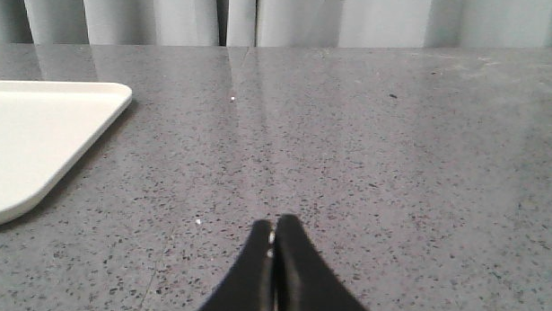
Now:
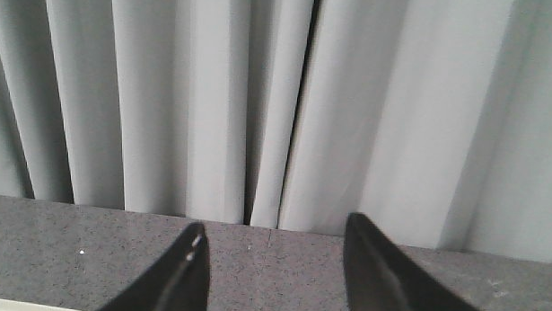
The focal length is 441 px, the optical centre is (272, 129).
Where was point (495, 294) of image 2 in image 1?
[486, 63]
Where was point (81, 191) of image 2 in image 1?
[39, 30]
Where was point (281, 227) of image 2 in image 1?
[260, 44]
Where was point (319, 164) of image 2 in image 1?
out of view
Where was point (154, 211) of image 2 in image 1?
[123, 46]
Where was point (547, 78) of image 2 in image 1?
out of view
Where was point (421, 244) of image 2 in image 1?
[407, 45]
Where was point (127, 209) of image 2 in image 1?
[92, 45]
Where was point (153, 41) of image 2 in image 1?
out of view
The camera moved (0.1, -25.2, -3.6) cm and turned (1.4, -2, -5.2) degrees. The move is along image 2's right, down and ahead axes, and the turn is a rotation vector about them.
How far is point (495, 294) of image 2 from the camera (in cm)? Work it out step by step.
Same point in image 1: (486, 63)
Lens distortion: small
Without the rotation = (486, 63) rotated by (-1.4, 2, 5.2) degrees = (509, 94)
Shift in y = 94 − 294 = -200 px
Pixels from centre = 94 − 129 = -35 px
Depth = (focal length × move down − pixels from centre × move ahead) / shift = (441 × (-25.2) − (-35) × (-3.6)) / (-200) = (-11113.2 − 126) / (-200) = -11239.2 / (-200) = 56.2 cm
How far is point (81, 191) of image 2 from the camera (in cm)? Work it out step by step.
Same point in image 1: (39, 30)
Lens distortion: small
Without the rotation = (39, 30) rotated by (-1.4, 2, 5.2) degrees = (69, 23)
Shift in y = 23 − 191 = -168 px
Pixels from centre = 23 − 129 = -106 px
Depth = (focal length × move down − pixels from centre × move ahead) / shift = (441 × (-25.2) − (-106) × (-3.6)) / (-168) = (-11113.2 − 381.6) / (-168) = -11494.8 / (-168) = 68.4 cm
